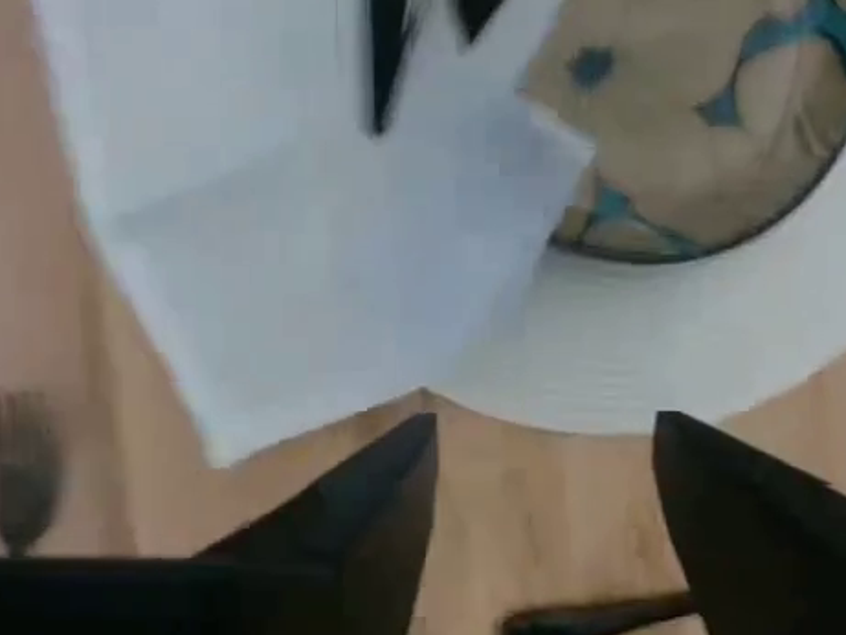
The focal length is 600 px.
(1) For the speckled bowl at pixel (711, 85), the stationary target, which direction must the white napkin at pixel (320, 250) be moved horizontally in the image?
Solution: Right.
(2) If the white napkin at pixel (320, 250) is your reference, is the speckled bowl at pixel (711, 85) up or down in this image?
Solution: Up.
